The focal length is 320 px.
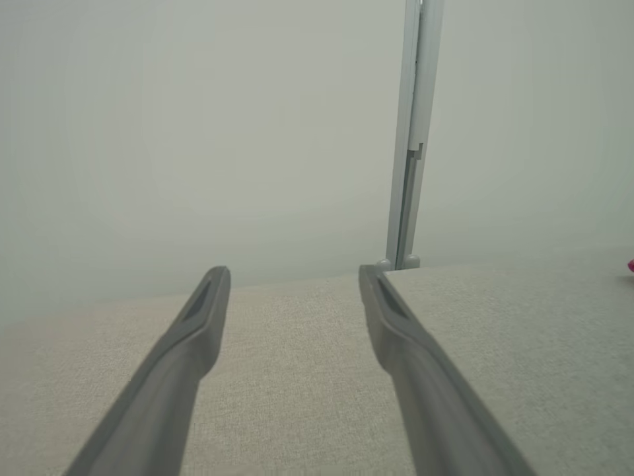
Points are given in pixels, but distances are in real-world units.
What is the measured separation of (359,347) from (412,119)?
0.54 m

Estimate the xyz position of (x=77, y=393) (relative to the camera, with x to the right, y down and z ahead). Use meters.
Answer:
(-0.212, 0.138, 0.261)

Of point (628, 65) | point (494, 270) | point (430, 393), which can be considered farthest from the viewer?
point (628, 65)

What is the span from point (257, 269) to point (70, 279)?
383mm

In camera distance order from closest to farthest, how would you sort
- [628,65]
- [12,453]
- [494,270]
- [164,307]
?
[12,453], [164,307], [494,270], [628,65]

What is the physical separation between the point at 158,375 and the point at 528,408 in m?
0.28

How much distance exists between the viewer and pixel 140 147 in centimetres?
57.7

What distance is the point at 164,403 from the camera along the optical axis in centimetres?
6.0

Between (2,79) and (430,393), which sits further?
(2,79)

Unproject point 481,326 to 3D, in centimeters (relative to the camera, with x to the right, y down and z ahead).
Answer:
(17.0, 9.1, 33.4)

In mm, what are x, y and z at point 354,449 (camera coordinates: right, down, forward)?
(26, 145, 213)

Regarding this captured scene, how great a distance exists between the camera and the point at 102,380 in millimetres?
274

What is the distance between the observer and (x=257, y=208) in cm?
66.8

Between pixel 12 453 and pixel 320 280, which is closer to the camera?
pixel 12 453

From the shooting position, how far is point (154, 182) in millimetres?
602

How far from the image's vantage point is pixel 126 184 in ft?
1.94

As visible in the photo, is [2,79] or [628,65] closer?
[2,79]

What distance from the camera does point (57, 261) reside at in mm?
603

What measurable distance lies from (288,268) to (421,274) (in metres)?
0.35

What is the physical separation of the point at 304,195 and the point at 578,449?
565 millimetres

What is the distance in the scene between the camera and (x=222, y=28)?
1.799ft

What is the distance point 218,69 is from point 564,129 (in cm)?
76.7

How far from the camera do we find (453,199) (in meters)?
0.77
